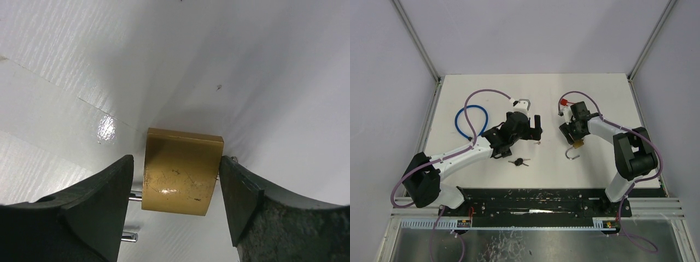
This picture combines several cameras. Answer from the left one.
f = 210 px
the point at <55, 182>/the point at <192, 86> farther from lens: The point at <55, 182>
the large padlock at <180, 182>/the point at <295, 220> farther from lens: The large padlock at <180, 182>
the point at <148, 246>/the point at <338, 95> farther from lens: The point at <148, 246>
3D distance between the point at <55, 182> and the point at <148, 246>: 104 mm
